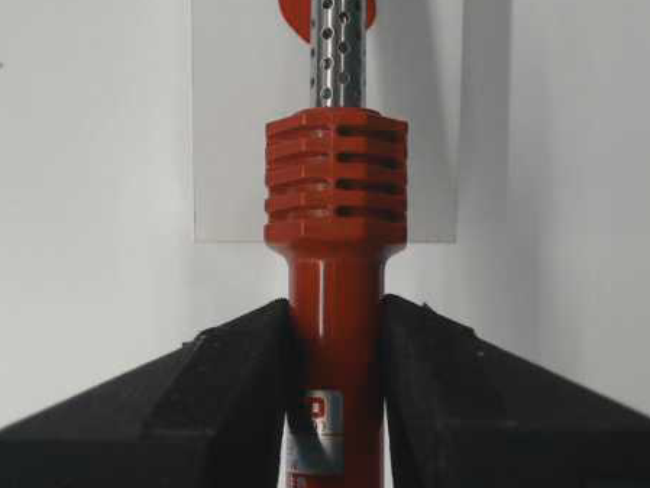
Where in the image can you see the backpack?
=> backpack not visible
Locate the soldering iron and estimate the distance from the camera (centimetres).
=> column 335, row 255, 15.2 cm
